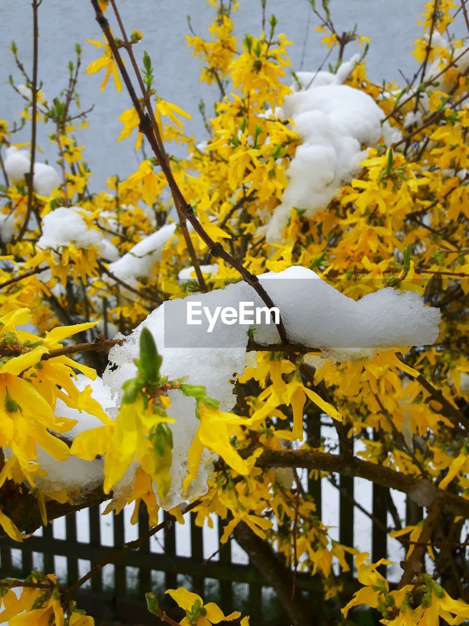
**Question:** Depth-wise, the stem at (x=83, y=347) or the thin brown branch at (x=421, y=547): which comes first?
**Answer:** the stem

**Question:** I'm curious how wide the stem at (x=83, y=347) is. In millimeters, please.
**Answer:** 4 mm

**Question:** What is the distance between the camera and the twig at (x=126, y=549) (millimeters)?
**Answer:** 415 mm

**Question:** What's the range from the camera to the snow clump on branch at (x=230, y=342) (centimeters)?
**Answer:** 32 cm

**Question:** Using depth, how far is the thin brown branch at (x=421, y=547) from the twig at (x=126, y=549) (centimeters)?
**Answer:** 21 cm

